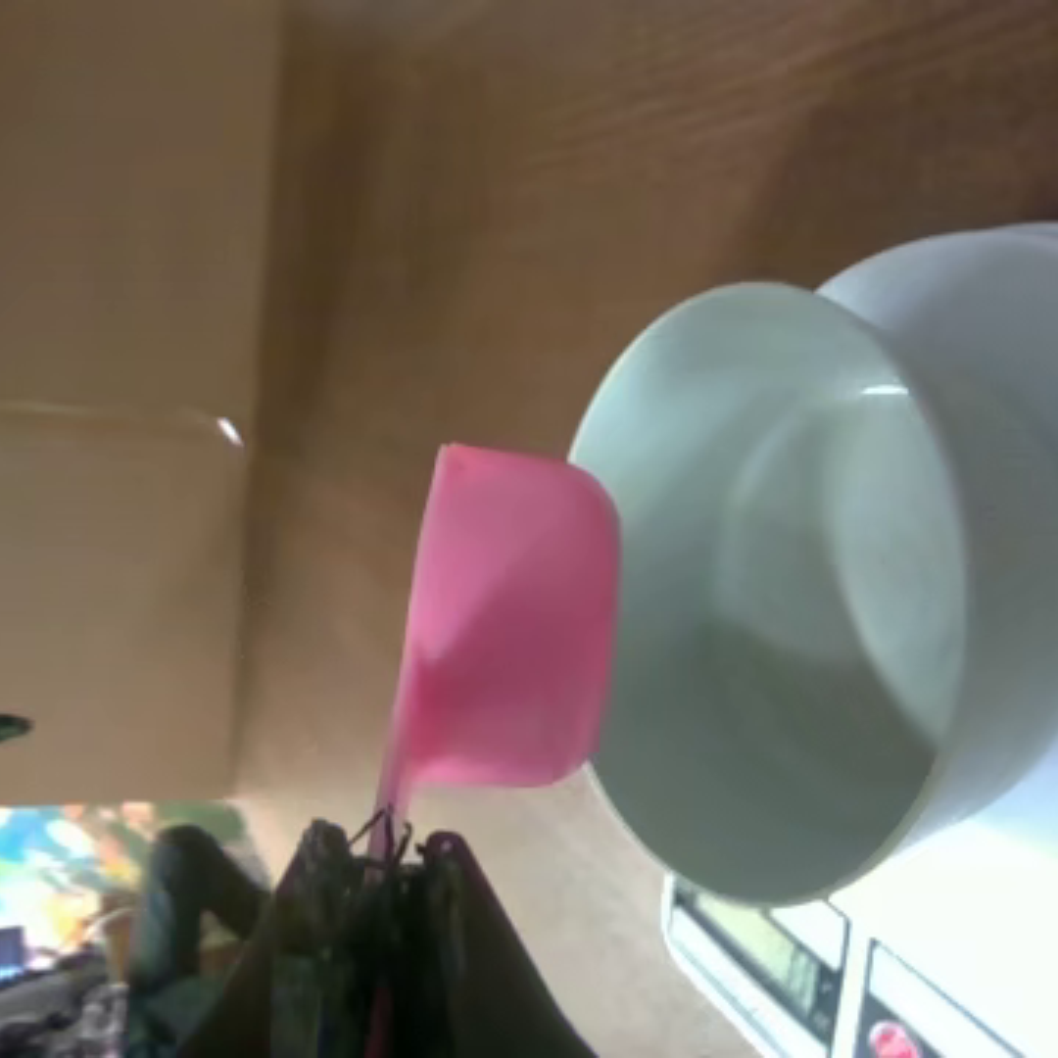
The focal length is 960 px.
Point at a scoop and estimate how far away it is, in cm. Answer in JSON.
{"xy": [506, 662], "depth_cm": 10.8}
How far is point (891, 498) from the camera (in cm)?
20.0
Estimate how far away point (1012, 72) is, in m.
0.222
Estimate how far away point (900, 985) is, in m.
0.219
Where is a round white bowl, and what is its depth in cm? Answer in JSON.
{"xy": [859, 592], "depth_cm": 20.7}
